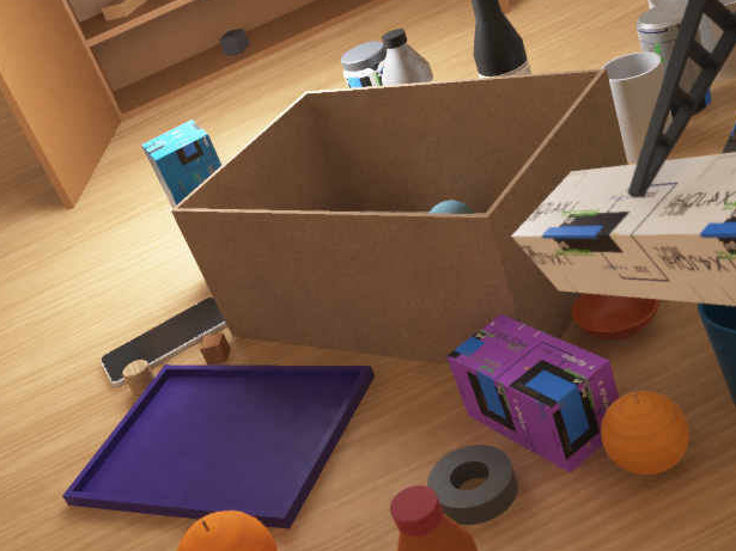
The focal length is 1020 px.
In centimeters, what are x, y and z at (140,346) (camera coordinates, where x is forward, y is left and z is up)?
(118.5, 26.6, -8.3)

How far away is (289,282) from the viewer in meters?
1.035

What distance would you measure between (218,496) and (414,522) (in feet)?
1.161

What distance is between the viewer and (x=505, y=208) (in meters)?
0.863

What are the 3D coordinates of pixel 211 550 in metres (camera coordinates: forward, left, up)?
(0.763, 0.118, -0.207)

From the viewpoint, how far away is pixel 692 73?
119.8cm

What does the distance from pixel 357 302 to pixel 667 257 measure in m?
0.573

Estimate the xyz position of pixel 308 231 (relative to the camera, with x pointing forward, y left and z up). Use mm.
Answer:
(970, 57, 42)

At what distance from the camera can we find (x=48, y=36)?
5.637 ft

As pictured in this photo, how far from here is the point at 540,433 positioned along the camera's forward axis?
2.676 ft

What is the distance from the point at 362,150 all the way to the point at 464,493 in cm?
54.2

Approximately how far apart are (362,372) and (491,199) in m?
0.295

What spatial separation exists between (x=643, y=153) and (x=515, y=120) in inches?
25.00

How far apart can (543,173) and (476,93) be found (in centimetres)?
21.2

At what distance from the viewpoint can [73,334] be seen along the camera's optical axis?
128.3cm

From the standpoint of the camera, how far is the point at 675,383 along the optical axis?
0.862 meters

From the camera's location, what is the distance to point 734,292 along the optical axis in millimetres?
424

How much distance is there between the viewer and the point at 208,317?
1189mm
